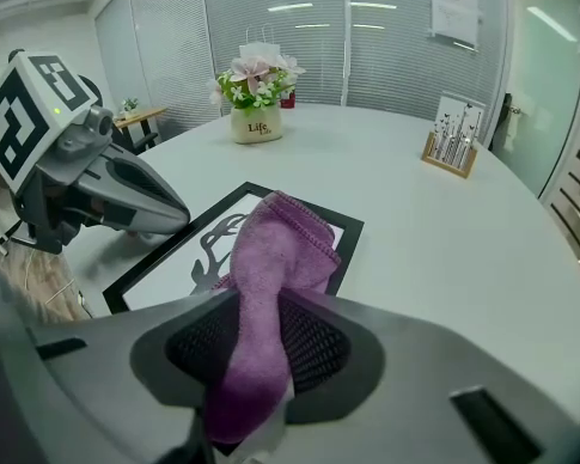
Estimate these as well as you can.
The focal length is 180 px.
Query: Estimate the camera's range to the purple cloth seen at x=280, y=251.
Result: 12.2cm
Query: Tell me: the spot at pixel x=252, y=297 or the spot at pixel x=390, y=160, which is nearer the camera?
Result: The spot at pixel x=252, y=297
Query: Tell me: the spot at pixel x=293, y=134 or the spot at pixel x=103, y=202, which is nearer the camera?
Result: The spot at pixel x=103, y=202
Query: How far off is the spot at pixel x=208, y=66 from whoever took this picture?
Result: 109.7cm
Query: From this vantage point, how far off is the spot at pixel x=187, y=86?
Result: 127.0cm
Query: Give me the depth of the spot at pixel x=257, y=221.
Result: 12.8cm
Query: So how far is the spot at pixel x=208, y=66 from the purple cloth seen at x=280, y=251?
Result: 189.6cm
